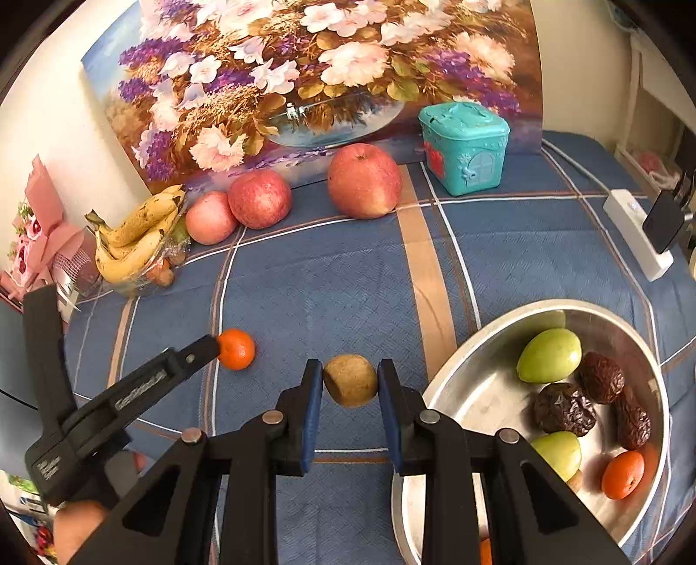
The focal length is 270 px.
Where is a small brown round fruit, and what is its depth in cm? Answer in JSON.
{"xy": [350, 379], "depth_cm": 10.7}
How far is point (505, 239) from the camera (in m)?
0.205
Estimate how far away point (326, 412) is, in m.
0.182
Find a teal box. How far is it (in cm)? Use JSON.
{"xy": [463, 146], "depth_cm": 19.5}
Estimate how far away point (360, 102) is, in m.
0.238
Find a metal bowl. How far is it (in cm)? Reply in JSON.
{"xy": [474, 387], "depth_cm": 15.9}
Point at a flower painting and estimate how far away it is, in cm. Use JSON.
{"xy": [331, 74], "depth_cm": 21.1}
